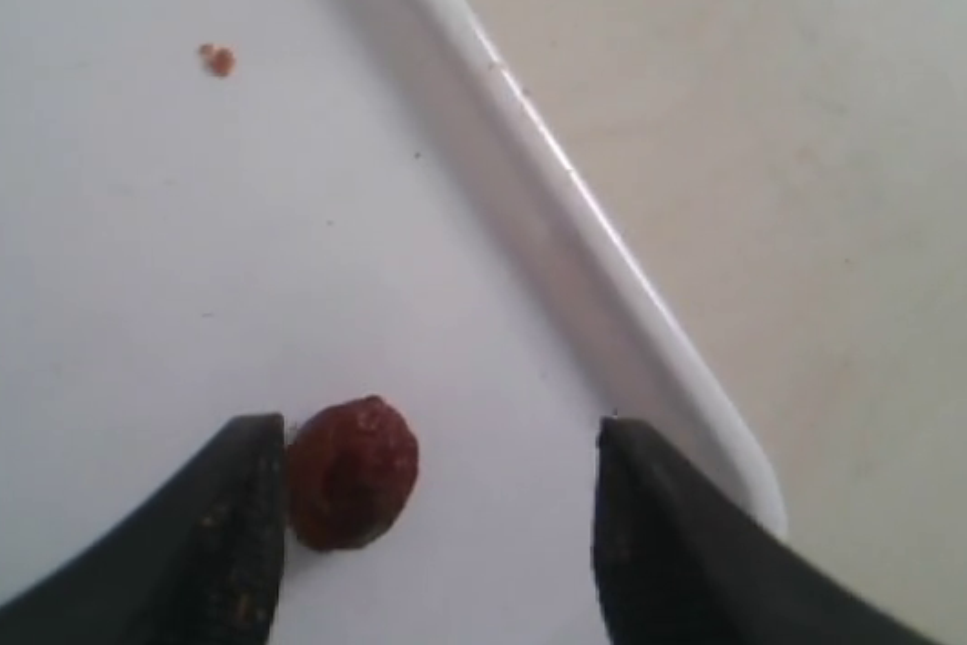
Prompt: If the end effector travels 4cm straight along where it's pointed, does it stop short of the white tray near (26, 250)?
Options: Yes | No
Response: Yes

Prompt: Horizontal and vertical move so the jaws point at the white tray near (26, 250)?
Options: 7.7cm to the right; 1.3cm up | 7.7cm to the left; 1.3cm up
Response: 7.7cm to the left; 1.3cm up

